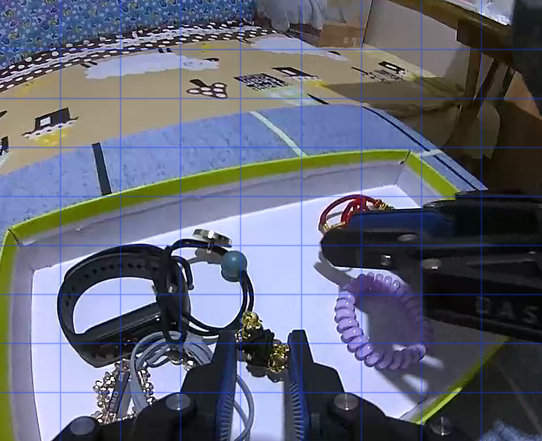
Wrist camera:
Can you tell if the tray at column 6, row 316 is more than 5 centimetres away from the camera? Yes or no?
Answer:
Yes
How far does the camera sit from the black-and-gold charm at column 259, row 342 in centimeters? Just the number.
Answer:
11.8
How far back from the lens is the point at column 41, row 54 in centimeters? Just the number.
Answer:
79.1
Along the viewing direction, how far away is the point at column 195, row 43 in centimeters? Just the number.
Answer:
93.4
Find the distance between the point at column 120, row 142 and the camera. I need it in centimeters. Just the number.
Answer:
25.0
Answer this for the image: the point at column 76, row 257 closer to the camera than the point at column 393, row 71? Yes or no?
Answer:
Yes
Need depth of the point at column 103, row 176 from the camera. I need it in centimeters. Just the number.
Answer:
21.2
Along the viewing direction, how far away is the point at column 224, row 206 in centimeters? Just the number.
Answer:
18.7
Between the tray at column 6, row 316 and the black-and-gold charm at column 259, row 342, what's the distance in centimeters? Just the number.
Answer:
11.4
